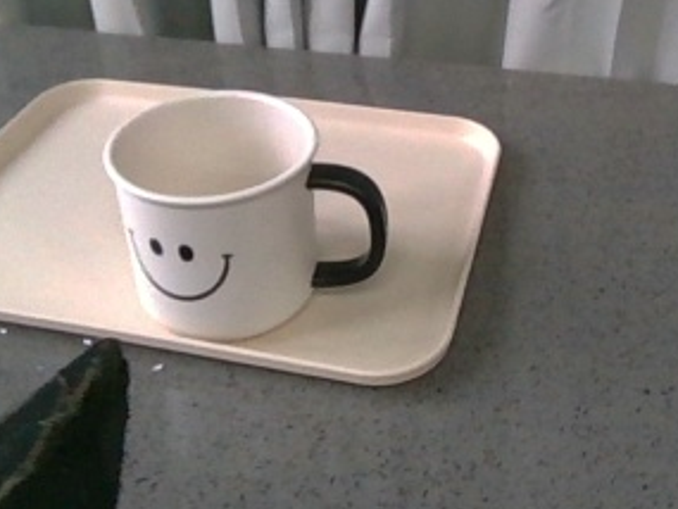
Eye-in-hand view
how much further back is the spot at pixel (79,20) compared to the spot at pixel (274,160)
Roughly is fine. Something like 30 cm.
how much further back is the spot at pixel (308,179) compared to the spot at pixel (110,393)
Roughly is fine. Something like 33 cm.
how much further back is the spot at pixel (115,312) compared to the spot at pixel (10,422)
Roughly is fine. Something like 39 cm.
How far away does the spot at pixel (674,436) sit from the point where this was shot? Roughly is fine. The depth is 40 cm.
The spot at pixel (10,422) to the spot at pixel (674,436), how far? Roughly is fine. Best guess: 36 cm.
